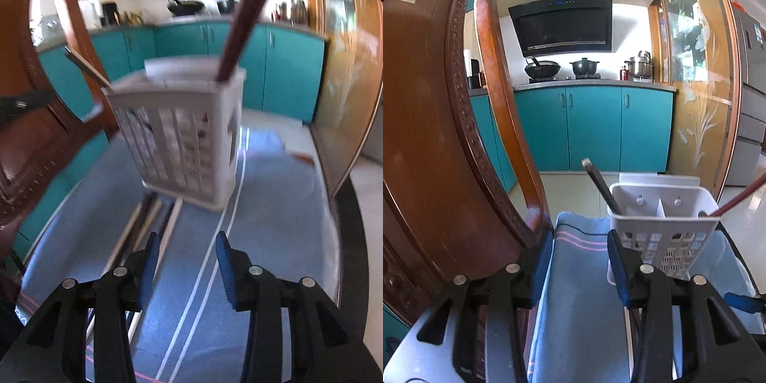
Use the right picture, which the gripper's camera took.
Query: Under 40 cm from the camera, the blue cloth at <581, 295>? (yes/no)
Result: Yes
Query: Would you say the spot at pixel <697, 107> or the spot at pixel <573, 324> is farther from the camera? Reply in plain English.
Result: Comparing how far the spot at pixel <697, 107> and the spot at pixel <573, 324> are from the camera, the farther is the spot at pixel <697, 107>.
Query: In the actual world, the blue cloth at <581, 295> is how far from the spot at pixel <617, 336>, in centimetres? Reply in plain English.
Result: The Euclidean distance from the blue cloth at <581, 295> to the spot at pixel <617, 336> measures 8.8 cm.
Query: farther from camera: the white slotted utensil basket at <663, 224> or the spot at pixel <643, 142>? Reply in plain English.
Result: Seen from the camera, of the white slotted utensil basket at <663, 224> and the spot at pixel <643, 142> the further one is the spot at pixel <643, 142>.
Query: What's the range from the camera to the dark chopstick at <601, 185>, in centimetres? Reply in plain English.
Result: The dark chopstick at <601, 185> is at a depth of 16.6 cm.
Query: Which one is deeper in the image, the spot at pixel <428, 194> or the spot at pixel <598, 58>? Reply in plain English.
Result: Depth comparison of the spot at pixel <598, 58> and the spot at pixel <428, 194>: the farther is the spot at pixel <598, 58>.
